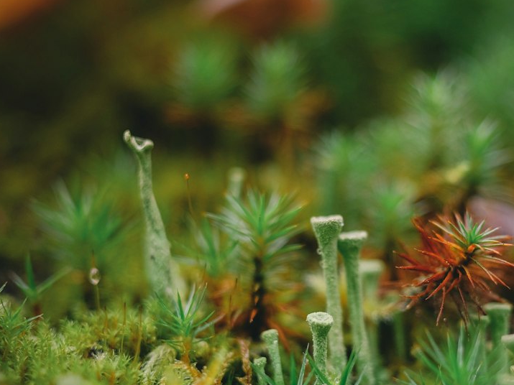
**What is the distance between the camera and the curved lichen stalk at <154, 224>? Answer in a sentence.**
The distance between the camera and the curved lichen stalk at <154, 224> comes out to 0.096 m.

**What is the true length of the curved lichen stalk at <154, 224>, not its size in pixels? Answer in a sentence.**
The maximum extent of the curved lichen stalk at <154, 224> is roughly 0.021 m.

